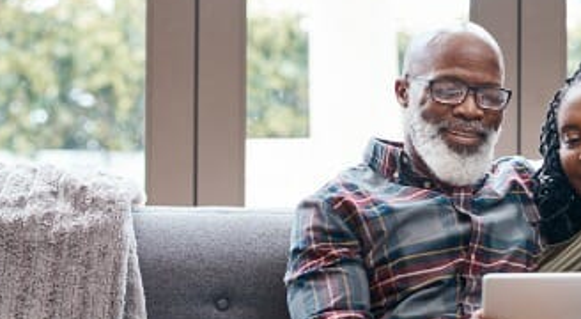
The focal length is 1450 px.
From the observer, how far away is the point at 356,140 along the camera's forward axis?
12.6 ft

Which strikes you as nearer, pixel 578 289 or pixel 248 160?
pixel 578 289

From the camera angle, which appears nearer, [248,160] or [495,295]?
[495,295]

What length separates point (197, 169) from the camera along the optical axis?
3.81 meters

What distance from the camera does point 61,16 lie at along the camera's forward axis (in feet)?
12.6

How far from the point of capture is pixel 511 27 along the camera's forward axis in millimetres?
3887

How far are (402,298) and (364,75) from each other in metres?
1.43

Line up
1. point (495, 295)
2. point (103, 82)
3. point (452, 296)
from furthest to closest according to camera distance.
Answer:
point (103, 82), point (452, 296), point (495, 295)

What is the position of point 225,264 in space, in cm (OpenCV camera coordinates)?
(-12, 20, 268)

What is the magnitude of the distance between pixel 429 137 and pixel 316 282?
377 mm

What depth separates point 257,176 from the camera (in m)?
3.84

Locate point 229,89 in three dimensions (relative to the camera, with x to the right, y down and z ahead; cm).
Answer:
(-16, -18, 382)

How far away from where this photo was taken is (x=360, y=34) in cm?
386

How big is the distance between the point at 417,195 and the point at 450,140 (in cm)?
12

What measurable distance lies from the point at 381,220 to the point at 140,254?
18.3 inches

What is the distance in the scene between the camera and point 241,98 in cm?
382

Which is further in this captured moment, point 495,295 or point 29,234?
point 29,234

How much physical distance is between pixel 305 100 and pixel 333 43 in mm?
168

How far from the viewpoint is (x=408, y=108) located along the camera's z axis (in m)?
2.71

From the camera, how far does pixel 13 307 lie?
2532 mm

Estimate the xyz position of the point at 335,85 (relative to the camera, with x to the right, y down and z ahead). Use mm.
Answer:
(120, -195, 3855)

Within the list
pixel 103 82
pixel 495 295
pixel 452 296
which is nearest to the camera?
pixel 495 295

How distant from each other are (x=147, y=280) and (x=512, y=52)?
5.18 ft
